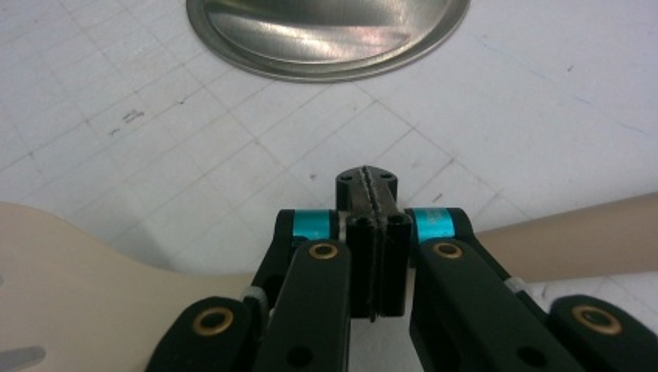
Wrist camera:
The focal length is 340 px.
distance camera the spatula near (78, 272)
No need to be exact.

10 centimetres

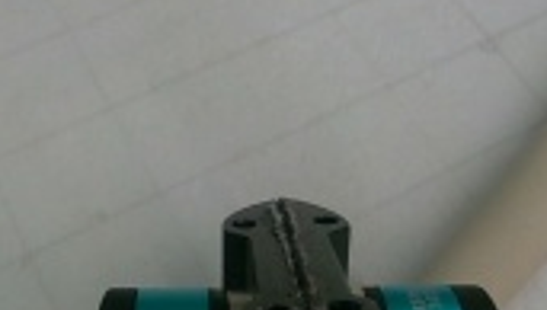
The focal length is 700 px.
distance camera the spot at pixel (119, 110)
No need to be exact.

13 centimetres

